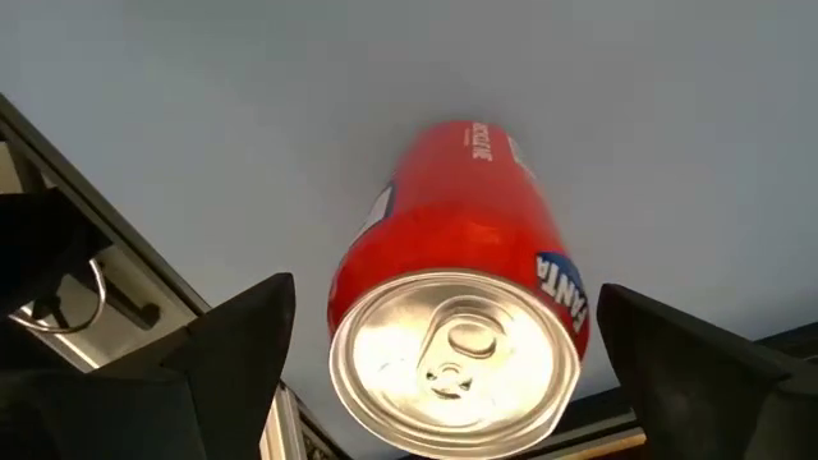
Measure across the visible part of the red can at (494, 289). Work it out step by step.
True size ≈ 6.2 cm
Edges: (331, 289), (583, 289)
Apparent size = 583 - 331 = 252 px
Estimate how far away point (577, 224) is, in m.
0.21
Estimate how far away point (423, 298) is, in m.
0.09
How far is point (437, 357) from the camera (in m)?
0.10
